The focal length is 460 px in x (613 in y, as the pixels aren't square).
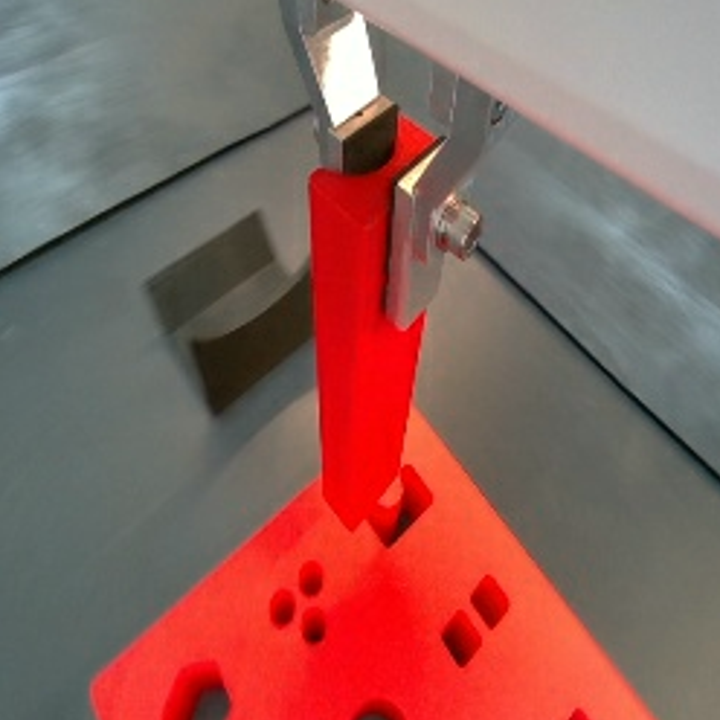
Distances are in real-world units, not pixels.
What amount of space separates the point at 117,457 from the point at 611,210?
0.448m

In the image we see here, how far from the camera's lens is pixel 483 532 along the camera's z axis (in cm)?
28.4

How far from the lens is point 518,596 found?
26.7 cm

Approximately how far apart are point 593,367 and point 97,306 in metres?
0.460

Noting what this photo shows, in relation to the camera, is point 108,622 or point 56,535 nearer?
point 108,622

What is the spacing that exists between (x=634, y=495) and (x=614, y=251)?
161mm

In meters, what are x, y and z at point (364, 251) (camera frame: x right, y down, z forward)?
(0.001, -0.022, 0.123)

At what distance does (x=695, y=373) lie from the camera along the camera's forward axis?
0.371 metres

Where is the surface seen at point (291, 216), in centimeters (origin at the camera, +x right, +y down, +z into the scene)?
(-7.3, -11.6, 48.9)

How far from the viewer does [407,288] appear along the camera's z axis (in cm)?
13.2

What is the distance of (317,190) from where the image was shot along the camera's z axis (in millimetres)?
122

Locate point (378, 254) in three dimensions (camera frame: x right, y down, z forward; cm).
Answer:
(0.5, -2.3, 13.0)

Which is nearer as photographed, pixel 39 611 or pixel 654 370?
pixel 39 611

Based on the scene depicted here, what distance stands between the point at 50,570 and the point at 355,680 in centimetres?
22.3

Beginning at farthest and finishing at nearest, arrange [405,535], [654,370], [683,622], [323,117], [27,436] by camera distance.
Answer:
[654,370] > [27,436] > [683,622] > [405,535] > [323,117]

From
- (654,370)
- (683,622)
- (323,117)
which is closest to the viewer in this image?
(323,117)

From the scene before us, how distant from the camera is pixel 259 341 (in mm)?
365

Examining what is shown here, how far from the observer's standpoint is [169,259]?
1.479ft

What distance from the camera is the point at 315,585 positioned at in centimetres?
28.1

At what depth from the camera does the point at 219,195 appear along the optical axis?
1.635ft

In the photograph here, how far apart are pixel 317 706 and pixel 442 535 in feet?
0.337

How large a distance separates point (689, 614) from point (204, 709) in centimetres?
32.8

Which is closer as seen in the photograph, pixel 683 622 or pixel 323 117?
pixel 323 117
